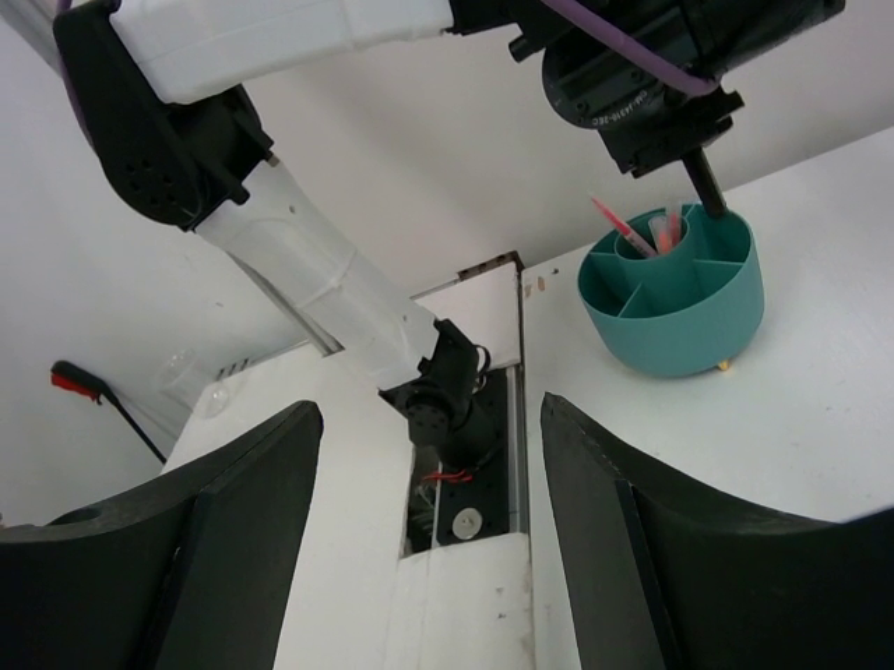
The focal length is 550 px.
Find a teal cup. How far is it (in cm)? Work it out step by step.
Pixel: (678, 313)
Endpoints: (593, 324), (758, 266)
Apparent size = sqrt((758 - 593)^2 + (324 - 266)^2) = 175 px
Actual size ≈ 13.5 cm
Depth = focal length * actual size / apparent size = 550 * 13.5 / 175 = 42.4 cm
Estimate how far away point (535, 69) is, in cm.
60.7
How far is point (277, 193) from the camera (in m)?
0.374
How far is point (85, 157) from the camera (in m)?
0.751
